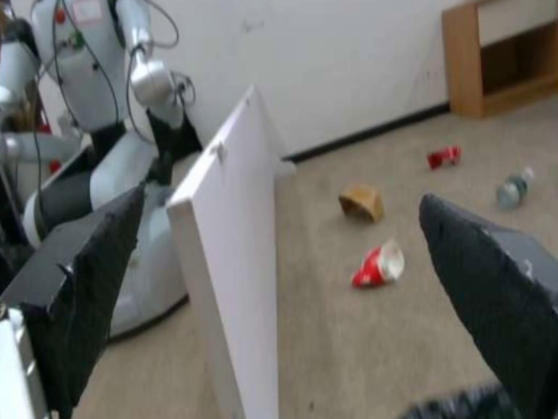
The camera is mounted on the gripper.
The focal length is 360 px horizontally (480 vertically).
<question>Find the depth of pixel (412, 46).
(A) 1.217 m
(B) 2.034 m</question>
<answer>(B)</answer>
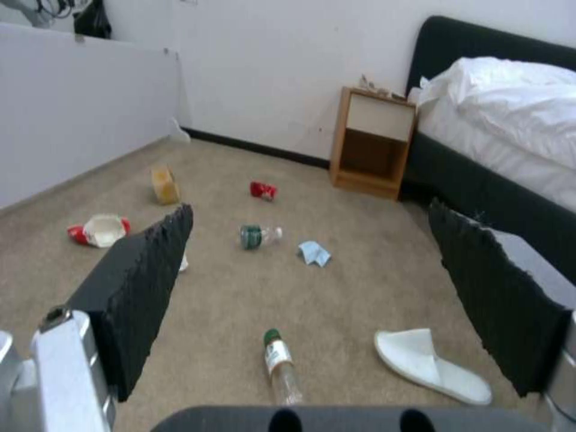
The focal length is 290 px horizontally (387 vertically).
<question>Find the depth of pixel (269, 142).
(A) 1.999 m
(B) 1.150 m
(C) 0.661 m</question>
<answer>(A)</answer>
